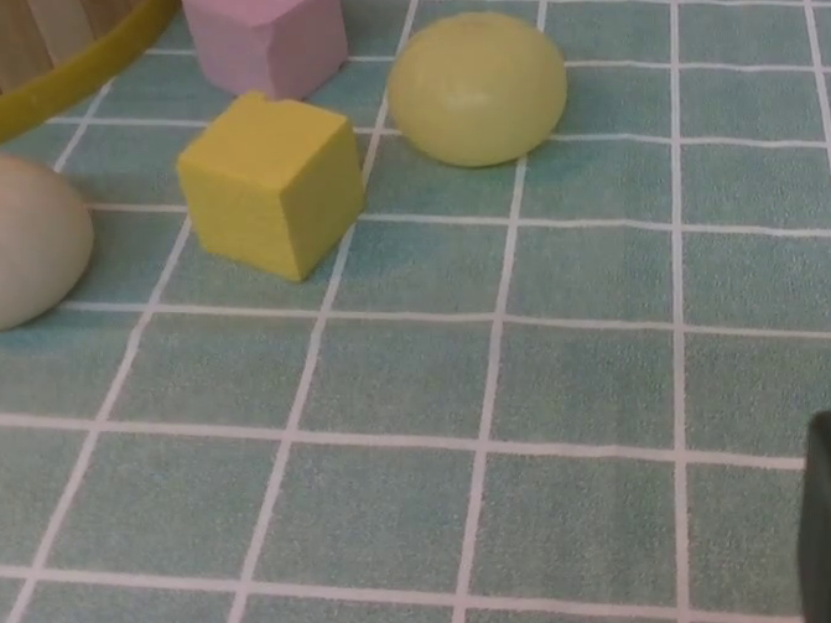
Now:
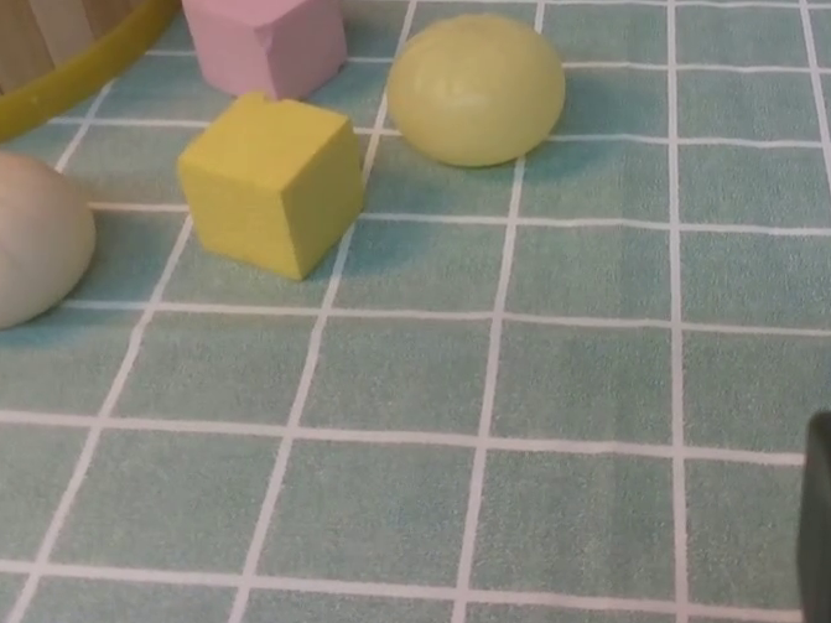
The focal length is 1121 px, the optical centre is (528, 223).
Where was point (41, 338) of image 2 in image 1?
[39, 340]
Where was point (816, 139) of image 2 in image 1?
[820, 139]
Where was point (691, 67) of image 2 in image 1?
[694, 66]
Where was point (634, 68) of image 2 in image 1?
[637, 67]
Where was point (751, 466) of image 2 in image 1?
[753, 470]
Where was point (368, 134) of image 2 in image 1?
[368, 134]
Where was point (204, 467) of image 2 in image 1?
[202, 471]
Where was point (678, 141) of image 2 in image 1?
[680, 141]
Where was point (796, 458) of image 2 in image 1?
[798, 462]
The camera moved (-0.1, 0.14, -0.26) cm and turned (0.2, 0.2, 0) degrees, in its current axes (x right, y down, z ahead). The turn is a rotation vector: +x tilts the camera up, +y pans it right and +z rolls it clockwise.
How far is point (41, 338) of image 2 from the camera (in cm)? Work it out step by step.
Match in image 1: (39, 340)
Lens distortion: small
With the camera's turn undone = (39, 340) rotated by (-0.2, -0.2, 0) degrees = (34, 344)
Disparity in x = 34 - 41 = -7 px, too small to triangulate
Depth ≈ 30.6 cm
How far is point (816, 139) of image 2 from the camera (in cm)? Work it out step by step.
Match in image 1: (820, 139)
Lens distortion: small
With the camera's turn undone = (820, 139) rotated by (-0.2, -0.2, 0) degrees = (816, 143)
Disparity in y = 143 - 139 = 4 px, too small to triangulate
Depth ≈ 35.4 cm
